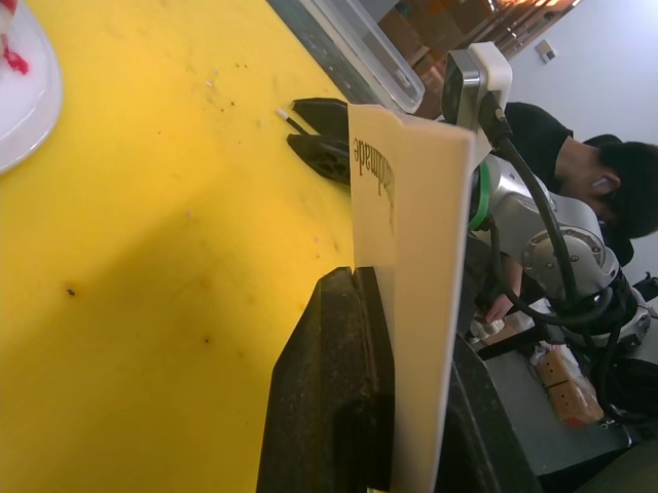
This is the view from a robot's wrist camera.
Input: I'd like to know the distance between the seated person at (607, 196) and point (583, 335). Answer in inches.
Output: About 30.5 inches, straight-line.
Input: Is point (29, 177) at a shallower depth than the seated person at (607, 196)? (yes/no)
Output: yes
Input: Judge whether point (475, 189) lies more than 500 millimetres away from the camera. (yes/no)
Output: no
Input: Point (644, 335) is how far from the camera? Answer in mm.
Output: The depth is 292 millimetres.
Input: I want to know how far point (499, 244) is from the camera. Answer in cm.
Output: That's 31.2 centimetres.
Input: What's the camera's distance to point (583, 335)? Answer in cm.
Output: Its depth is about 30.3 centimetres.
